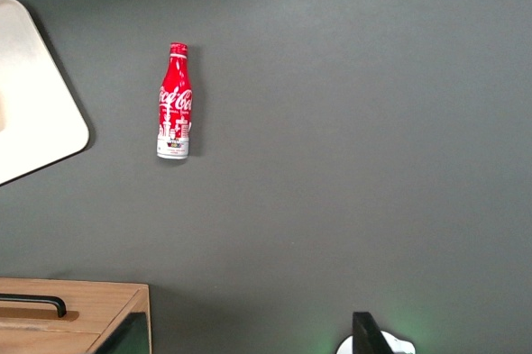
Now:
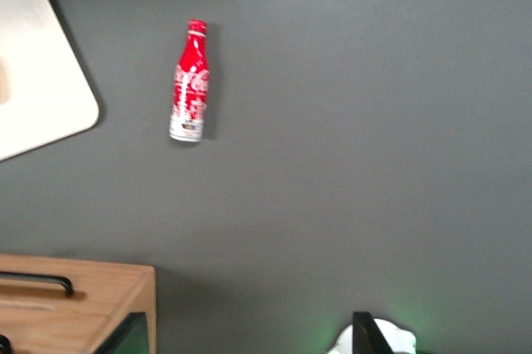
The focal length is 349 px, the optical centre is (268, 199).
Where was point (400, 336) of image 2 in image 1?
[400, 346]
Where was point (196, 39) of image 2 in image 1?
[177, 60]
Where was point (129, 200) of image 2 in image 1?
[121, 219]
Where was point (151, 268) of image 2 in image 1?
[145, 286]
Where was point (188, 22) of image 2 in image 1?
[170, 46]
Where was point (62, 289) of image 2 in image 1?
[55, 309]
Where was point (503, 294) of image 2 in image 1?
[503, 299]
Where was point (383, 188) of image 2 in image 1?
[371, 196]
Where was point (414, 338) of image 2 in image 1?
[413, 348]
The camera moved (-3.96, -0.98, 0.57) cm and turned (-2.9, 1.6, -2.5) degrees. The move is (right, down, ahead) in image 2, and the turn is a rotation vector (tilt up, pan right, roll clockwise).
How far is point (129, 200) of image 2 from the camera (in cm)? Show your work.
In image 1: (121, 219)
Lens distortion: small
Without the rotation = (121, 219) rotated by (2.9, -1.6, 2.5) degrees = (109, 195)
Shift in x = 109 - 129 = -20 px
Pixels from centre = 109 - 268 = -159 px
Depth = (focal length * move right - pixels from centre * move ahead) / shift = (349 * (-3.96) - (-159) * 0.57) / (-20) = (-1382.04 - (-90.63)) / (-20) = -1291.41 / (-20) = 64.6 cm
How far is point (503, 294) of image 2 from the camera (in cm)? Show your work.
In image 1: (503, 299)
Lens distortion: small
Without the rotation = (503, 299) rotated by (2.9, -1.6, 2.5) degrees = (482, 288)
Shift in x = 482 - 503 = -21 px
Pixels from centre = 482 - 268 = 214 px
Depth = (focal length * move right - pixels from centre * move ahead) / shift = (349 * (-3.96) - 214 * 0.57) / (-21) = (-1382.04 - 121.98) / (-21) = -1504.02 / (-21) = 71.6 cm
